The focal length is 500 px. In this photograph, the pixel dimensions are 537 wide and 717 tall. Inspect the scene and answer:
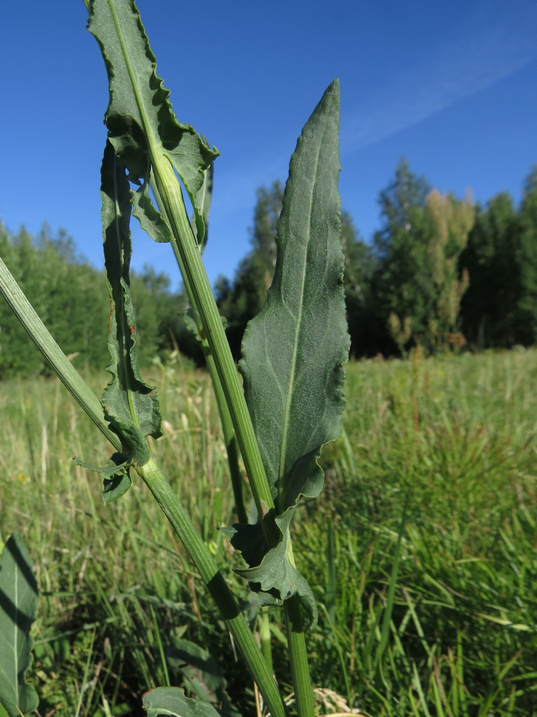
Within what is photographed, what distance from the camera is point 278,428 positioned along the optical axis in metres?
0.56

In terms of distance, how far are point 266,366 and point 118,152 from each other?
0.27 m

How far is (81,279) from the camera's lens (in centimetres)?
597

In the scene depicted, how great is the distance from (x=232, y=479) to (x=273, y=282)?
0.38 meters

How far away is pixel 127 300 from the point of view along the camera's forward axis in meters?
0.50

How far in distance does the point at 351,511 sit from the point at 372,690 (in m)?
0.81

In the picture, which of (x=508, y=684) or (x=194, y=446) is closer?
(x=508, y=684)

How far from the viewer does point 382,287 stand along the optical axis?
25969 millimetres

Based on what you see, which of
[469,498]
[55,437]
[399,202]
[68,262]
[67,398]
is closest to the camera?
[469,498]

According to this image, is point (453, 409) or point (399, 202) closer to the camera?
point (453, 409)

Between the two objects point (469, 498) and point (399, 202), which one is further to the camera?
point (399, 202)

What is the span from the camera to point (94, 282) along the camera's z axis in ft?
20.8

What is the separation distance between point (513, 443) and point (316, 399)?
6.02ft

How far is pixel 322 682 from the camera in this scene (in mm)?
957

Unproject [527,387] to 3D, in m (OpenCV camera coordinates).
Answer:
(1.56, 0.18, 3.04)

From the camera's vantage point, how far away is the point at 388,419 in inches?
103

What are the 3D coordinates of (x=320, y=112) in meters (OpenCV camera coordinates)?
(0.05, -0.26, 0.53)

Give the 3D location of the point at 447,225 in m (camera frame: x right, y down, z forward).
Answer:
(4.47, -3.31, 12.58)

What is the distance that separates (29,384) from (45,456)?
1958mm

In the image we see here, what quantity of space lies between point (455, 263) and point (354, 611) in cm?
653

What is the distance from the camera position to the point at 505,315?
22.1 m

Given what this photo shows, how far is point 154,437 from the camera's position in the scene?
53cm

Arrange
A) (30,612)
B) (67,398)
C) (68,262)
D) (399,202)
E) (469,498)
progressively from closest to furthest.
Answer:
(30,612) → (469,498) → (67,398) → (68,262) → (399,202)
